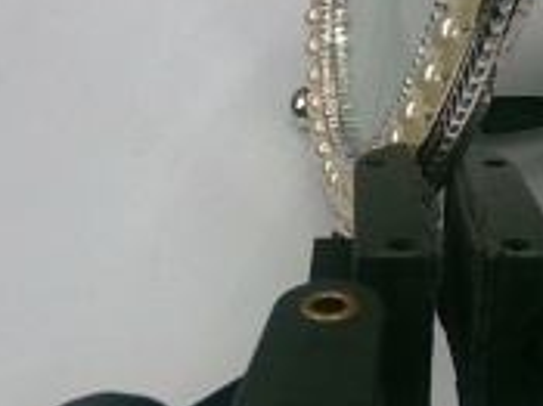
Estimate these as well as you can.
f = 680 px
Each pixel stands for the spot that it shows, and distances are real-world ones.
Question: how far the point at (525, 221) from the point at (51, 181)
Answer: Approximately 168 mm

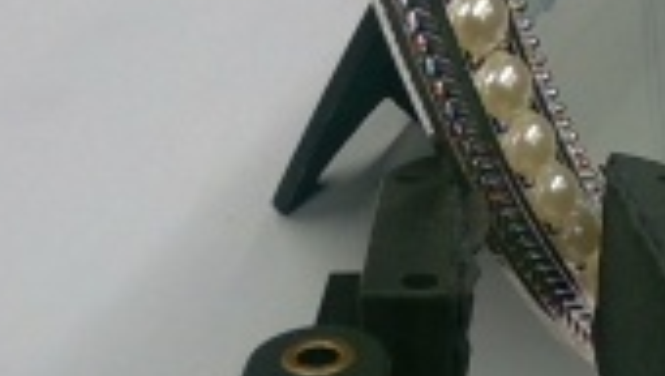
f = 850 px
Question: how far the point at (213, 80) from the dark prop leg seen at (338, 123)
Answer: Approximately 73 mm

